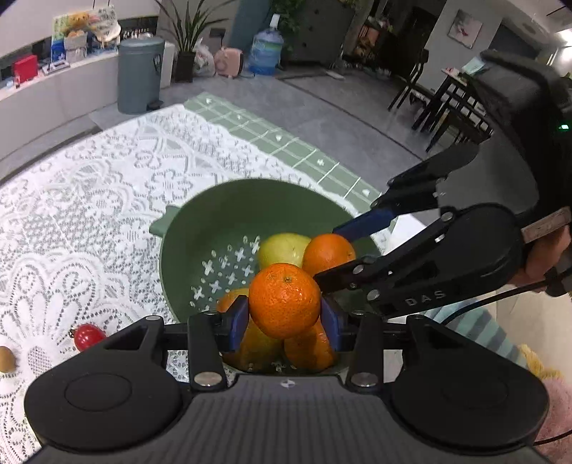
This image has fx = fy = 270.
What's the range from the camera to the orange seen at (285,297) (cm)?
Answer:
approx. 13.7cm
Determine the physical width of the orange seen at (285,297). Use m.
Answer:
approx. 0.040m
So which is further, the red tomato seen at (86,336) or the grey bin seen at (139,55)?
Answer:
the grey bin
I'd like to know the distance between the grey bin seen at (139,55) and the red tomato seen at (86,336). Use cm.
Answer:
approx. 133.2cm
